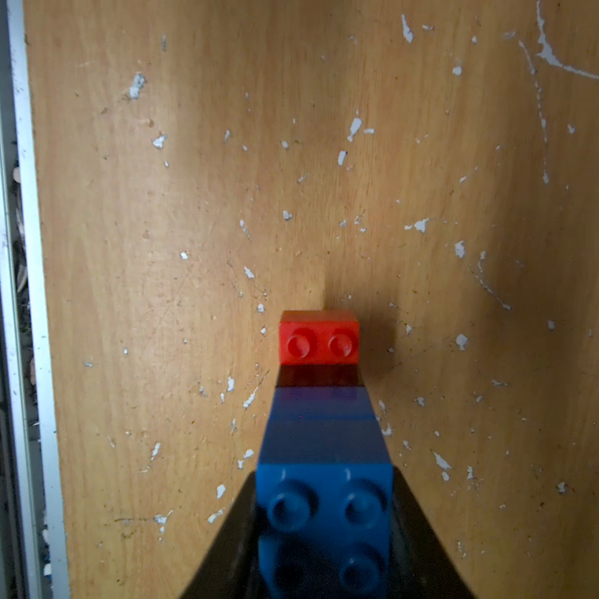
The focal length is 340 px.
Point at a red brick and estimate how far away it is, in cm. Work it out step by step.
Position in the image: (319, 337)
Edge pixels: (278, 338), (359, 337)
Size in the image = sqrt((359 - 278)**2 + (338 - 337)**2) = 81 px
True size ~ 2.9 cm
Distance from the camera = focal length * true size / size in the image = 340 * 2.9 / 81 = 12.2 cm
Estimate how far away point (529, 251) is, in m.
0.185
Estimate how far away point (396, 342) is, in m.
0.192
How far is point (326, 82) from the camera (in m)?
0.167
